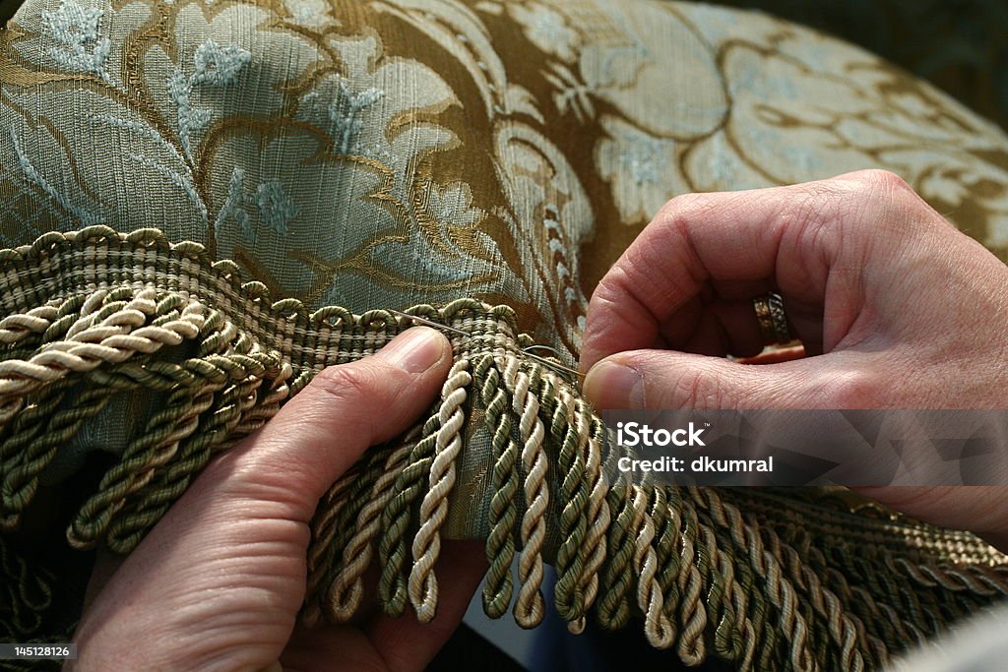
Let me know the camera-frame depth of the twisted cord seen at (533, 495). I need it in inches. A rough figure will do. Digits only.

13

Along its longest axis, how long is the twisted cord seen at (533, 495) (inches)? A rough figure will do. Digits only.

3

